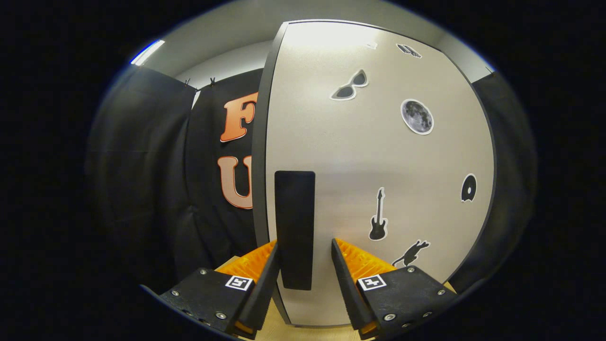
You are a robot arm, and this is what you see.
Input: the depth at the surface at [232, 131]? In cm, please.
Output: 64.4 centimetres
Input: At what distance from the camera does the surface at [215, 231] appear? In cm, please.
Output: 64.7 centimetres
Input: 41 centimetres: is the surface at [229, 105] farther than that from the camera? Return a boolean.
Output: true
Input: How far away from the viewer does the surface at [220, 218] sit? In cm, please.
Output: 64.7 centimetres
Input: What distance is the surface at [207, 224] from the camera at? In cm, please.
Output: 64.9 centimetres
Input: Would you say the surface at [200, 125] sits under 50 centimetres away from the camera? Return a boolean.
Output: false
Input: dist the surface at [215, 231] to the surface at [232, 131]? In cm, please.
Output: 58.1 centimetres
